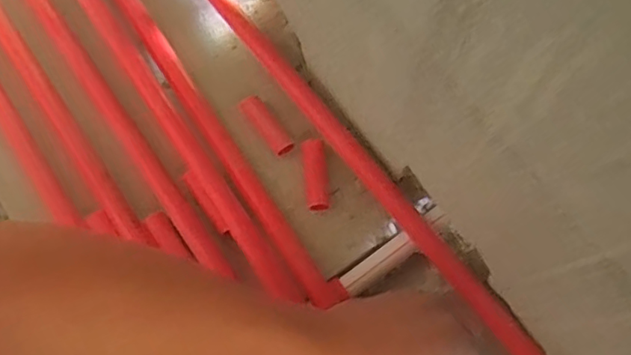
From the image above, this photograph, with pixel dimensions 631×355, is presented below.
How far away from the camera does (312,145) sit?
493mm

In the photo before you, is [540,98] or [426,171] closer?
[540,98]

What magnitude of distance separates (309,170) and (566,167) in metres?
0.26

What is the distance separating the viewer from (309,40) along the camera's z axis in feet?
1.59

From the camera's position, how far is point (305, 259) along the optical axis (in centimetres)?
48.3

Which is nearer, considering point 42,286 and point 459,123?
point 42,286

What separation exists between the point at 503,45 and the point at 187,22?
15.07 inches

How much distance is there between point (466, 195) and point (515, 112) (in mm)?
123

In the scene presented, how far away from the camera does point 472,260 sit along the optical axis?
0.47 m

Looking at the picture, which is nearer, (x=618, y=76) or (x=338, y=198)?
(x=618, y=76)

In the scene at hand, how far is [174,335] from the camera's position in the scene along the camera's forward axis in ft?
1.04

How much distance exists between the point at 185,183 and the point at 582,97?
1.120 ft

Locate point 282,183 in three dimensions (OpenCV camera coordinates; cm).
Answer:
(-3.0, 0.6, 50.2)

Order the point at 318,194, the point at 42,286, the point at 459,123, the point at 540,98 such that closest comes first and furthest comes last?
the point at 540,98 → the point at 42,286 → the point at 459,123 → the point at 318,194

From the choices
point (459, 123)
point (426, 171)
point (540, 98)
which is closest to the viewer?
point (540, 98)

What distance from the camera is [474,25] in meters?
0.26

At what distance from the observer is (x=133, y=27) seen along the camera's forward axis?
0.53 metres

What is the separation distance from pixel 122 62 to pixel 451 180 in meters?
0.32

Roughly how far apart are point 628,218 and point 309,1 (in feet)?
0.88

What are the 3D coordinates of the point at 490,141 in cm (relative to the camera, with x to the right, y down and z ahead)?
(9.5, -2.0, 30.3)

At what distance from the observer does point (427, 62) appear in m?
0.32

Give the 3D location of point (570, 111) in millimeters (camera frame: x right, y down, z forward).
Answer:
(106, -28, 232)

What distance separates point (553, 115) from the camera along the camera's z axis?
245mm
